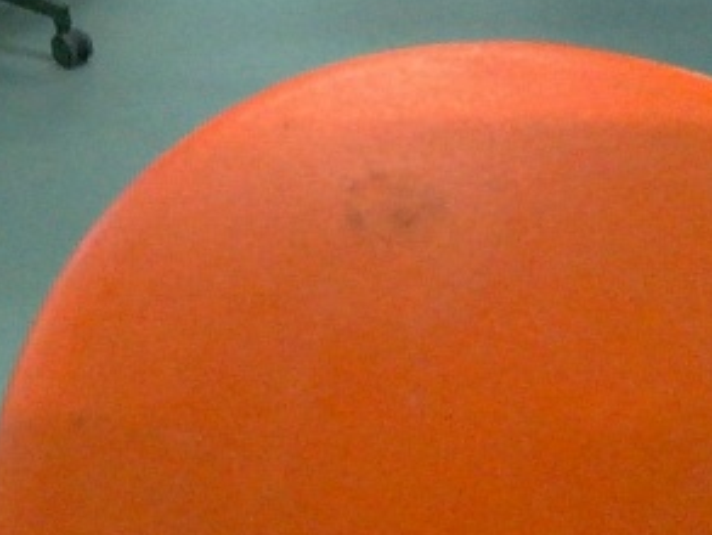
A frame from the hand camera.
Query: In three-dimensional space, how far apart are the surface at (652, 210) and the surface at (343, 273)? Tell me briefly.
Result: The surface at (652, 210) and the surface at (343, 273) sit about 2.7 cm from each other.
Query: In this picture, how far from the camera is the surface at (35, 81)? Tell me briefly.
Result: The distance from the camera to the surface at (35, 81) is 147.4 cm.
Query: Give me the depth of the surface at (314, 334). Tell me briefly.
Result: Along the camera's viewing axis, the surface at (314, 334) is 7.6 cm out.
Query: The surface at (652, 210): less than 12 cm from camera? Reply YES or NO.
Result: YES
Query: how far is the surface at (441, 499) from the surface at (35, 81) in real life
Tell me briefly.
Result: The 3D distance between the surface at (35, 81) and the surface at (441, 499) comes to 152.2 cm.
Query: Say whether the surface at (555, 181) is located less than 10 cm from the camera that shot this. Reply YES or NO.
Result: YES
